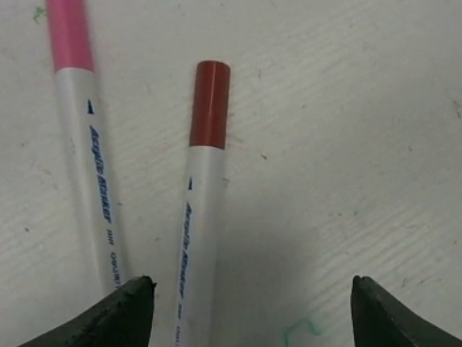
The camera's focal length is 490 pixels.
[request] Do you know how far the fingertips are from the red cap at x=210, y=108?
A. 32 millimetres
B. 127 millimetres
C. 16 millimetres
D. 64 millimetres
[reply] D.
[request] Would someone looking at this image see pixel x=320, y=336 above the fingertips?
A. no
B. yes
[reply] A.
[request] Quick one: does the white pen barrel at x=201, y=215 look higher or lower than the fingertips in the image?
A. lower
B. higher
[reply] B.
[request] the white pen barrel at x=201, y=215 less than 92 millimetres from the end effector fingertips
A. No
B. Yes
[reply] B.
